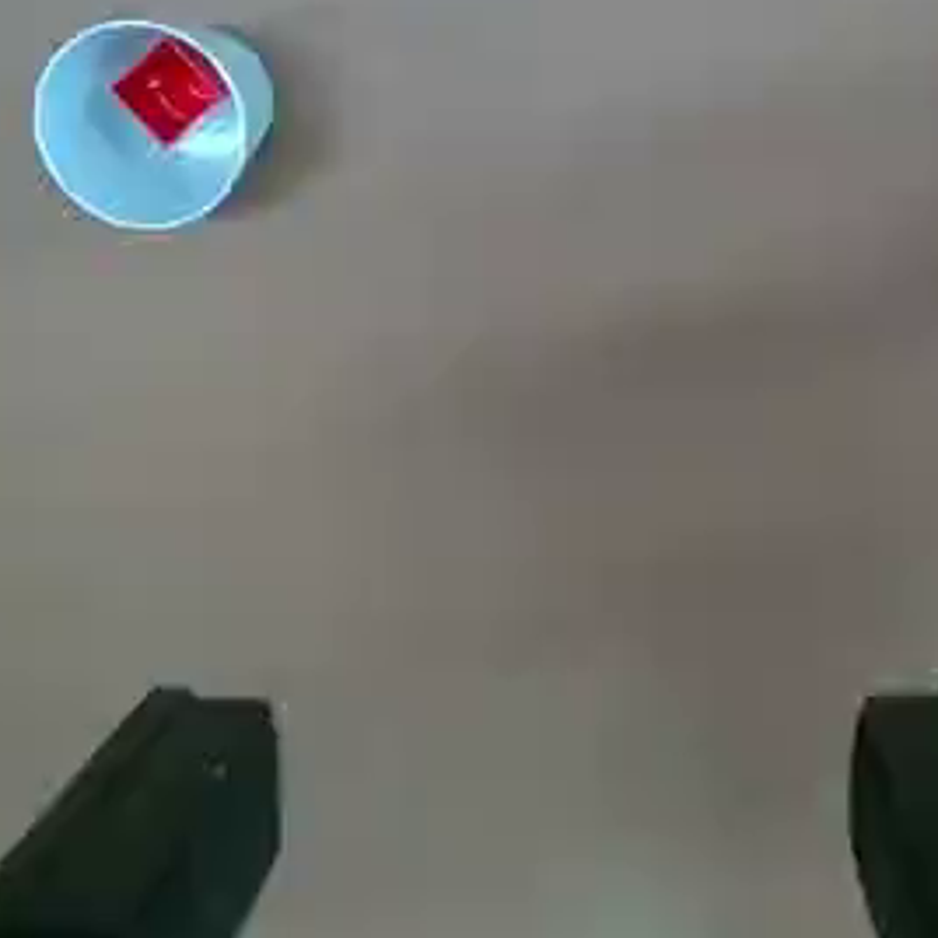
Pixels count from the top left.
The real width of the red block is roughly 36 millimeters.
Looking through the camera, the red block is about 516 millimeters away.
